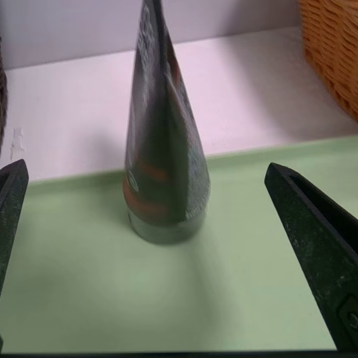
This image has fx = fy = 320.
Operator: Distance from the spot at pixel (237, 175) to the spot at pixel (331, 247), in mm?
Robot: 138 mm
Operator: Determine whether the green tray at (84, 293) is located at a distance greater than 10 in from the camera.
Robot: nope
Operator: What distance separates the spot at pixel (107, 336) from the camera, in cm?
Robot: 16.0 cm
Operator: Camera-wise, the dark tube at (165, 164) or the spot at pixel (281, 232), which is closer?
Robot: the dark tube at (165, 164)
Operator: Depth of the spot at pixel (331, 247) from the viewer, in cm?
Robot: 9.3 cm
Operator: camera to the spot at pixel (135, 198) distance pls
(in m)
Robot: 0.153 m
